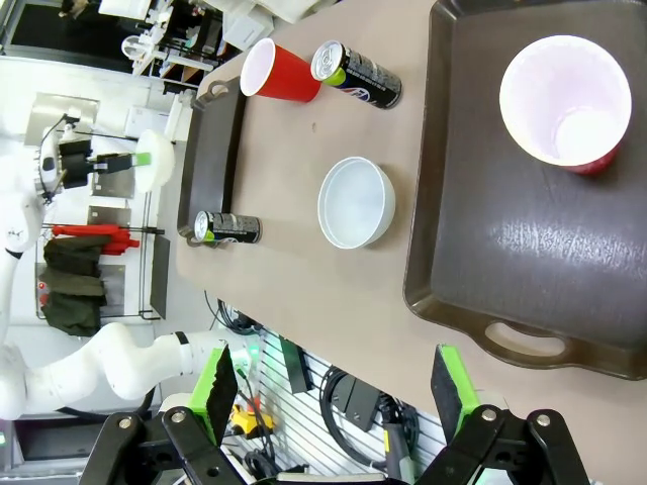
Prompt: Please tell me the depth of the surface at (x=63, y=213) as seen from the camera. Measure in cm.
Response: Around 340cm.

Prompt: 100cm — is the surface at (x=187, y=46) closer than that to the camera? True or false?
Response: False.

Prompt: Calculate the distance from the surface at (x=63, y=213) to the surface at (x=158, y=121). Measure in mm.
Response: It's about 1563mm.

